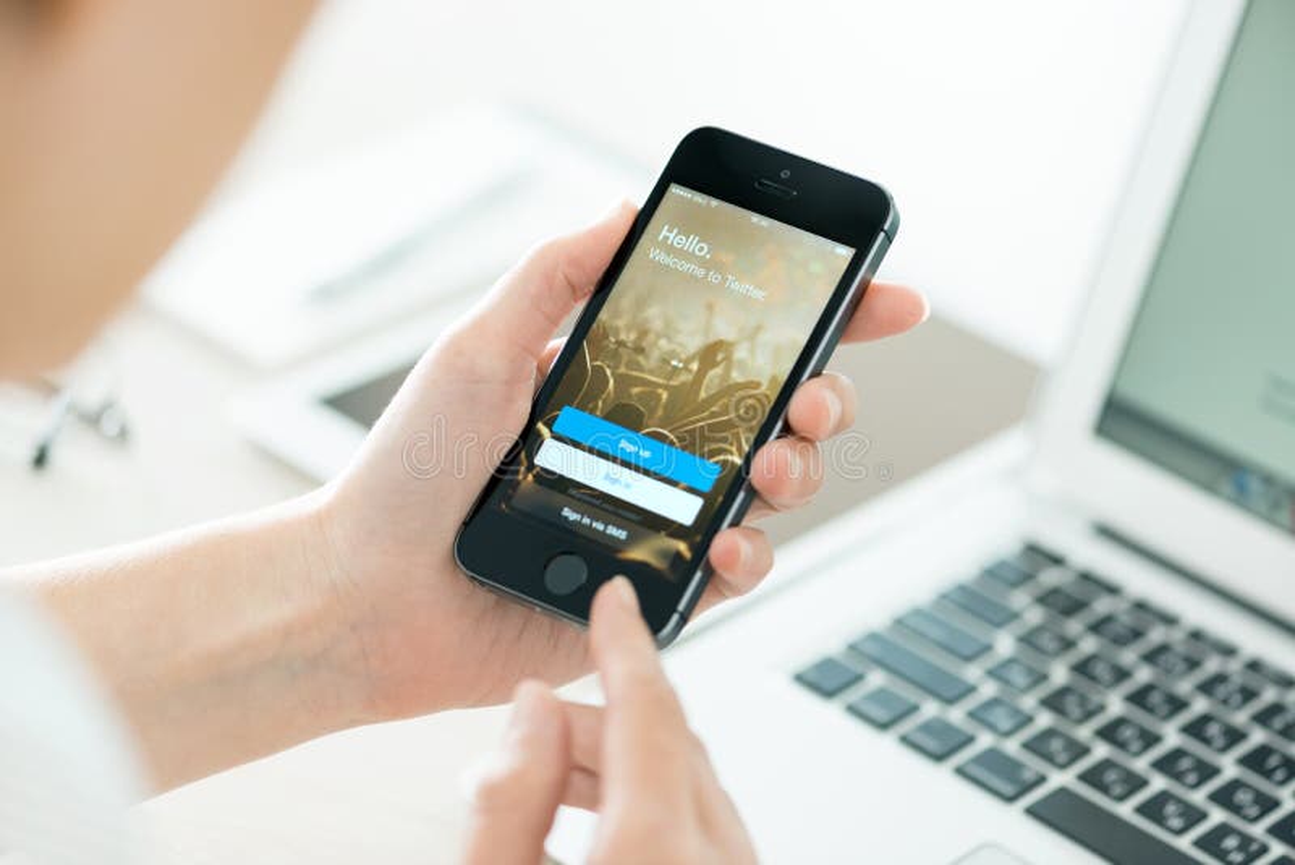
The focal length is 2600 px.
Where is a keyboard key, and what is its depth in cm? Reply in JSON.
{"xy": [912, 668], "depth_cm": 62.8}
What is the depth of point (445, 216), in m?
0.803
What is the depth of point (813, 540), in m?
0.680
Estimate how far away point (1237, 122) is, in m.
0.640
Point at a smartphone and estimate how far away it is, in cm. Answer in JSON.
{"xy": [679, 381], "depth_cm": 58.7}
